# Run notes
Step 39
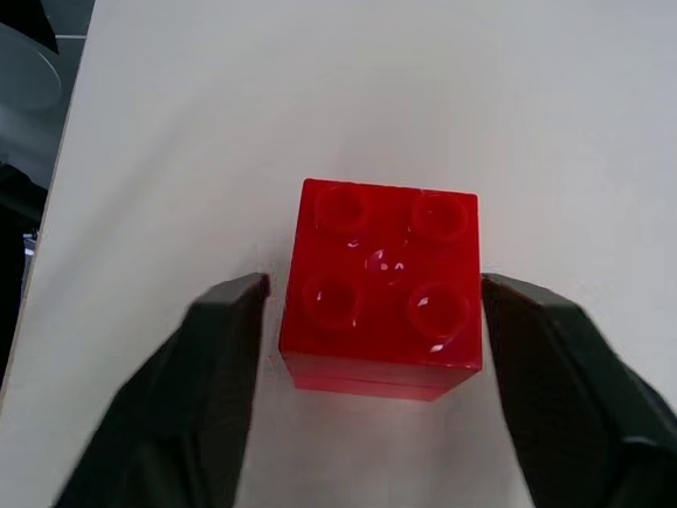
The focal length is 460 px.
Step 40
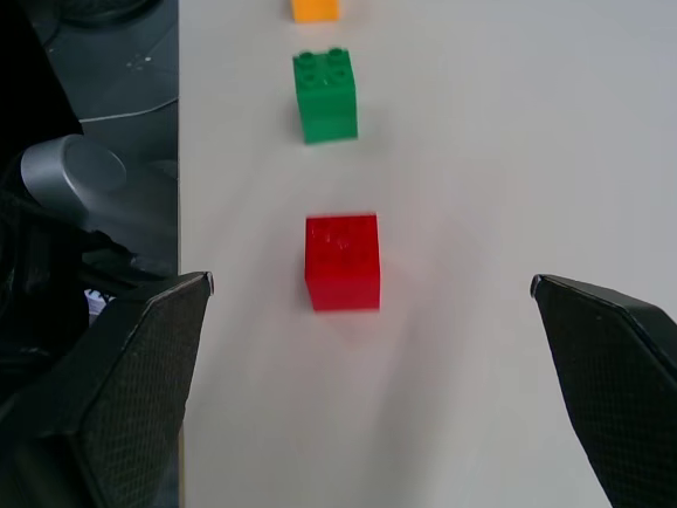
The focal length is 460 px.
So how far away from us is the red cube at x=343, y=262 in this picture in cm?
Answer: 18.7
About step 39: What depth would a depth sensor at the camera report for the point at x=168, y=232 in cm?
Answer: 12.6
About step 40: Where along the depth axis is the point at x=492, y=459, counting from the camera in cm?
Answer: 17.6
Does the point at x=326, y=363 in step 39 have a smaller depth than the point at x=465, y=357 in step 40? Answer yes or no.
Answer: Yes
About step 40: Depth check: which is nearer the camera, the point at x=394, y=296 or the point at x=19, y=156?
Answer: point at x=394, y=296
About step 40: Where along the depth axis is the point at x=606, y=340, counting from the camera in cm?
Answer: 7.4
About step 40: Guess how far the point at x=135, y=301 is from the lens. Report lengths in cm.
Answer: 7.4
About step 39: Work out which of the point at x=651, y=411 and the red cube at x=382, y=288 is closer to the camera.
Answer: point at x=651, y=411
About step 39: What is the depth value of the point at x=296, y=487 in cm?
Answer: 9.7
